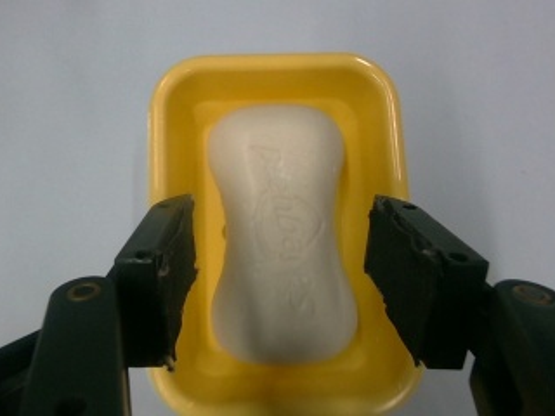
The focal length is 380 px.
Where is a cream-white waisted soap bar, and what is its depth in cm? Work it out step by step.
Location: (281, 252)
Endpoints: (277, 102), (286, 362)
Size in the image = sqrt((286 - 277)^2 + (362 - 102)^2) = 260 px
Actual size: about 9.0 cm
Depth = focal length * actual size / size in the image = 380 * 9.0 / 260 = 13.2 cm
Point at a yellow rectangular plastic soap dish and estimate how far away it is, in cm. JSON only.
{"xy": [172, 111], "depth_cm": 14.5}
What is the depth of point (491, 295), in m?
0.065
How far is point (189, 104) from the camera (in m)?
0.154
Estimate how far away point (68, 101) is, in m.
0.176
